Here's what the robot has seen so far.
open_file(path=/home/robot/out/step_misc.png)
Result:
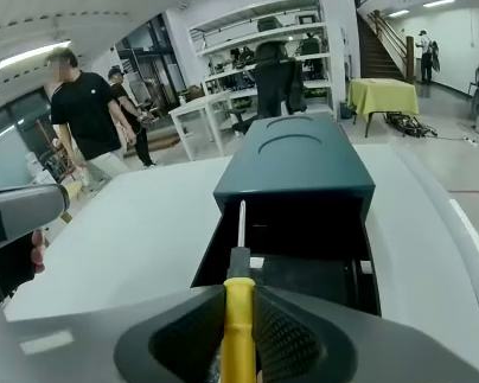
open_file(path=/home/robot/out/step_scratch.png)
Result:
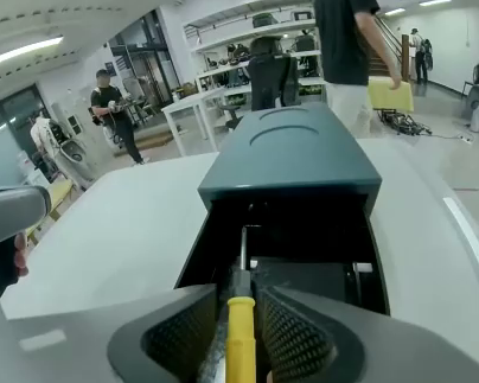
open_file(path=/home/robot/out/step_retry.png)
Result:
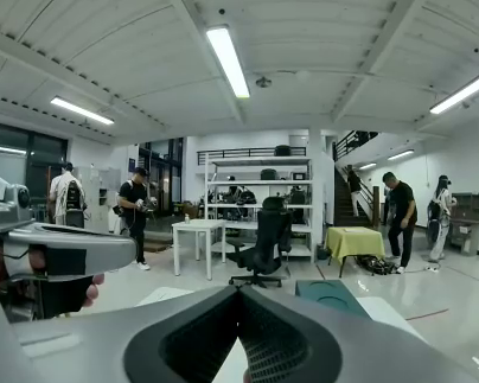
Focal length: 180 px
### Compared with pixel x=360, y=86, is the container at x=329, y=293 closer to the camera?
Yep.

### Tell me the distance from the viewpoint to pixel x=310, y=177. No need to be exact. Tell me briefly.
Close to 336 cm.

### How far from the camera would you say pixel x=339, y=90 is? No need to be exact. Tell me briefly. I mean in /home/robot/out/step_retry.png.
Roughly 255 cm from the viewpoint.

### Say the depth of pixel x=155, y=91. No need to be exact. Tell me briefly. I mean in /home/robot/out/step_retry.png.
About 270 cm.

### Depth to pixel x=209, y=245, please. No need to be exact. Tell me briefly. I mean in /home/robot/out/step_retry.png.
I'd say 233 cm.

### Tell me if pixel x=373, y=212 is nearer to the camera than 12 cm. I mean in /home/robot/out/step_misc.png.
Nope.

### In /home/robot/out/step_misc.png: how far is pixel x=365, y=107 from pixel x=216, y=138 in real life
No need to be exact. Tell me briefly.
They're about 184 cm apart.

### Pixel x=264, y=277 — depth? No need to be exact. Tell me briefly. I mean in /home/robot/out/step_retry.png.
It's about 215 cm away.

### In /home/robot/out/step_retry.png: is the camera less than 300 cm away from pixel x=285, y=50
Yep.

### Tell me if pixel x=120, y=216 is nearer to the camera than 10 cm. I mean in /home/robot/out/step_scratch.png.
Nope.

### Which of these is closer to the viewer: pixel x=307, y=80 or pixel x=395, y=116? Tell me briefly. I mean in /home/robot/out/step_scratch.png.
The nearer one is pixel x=395, y=116.

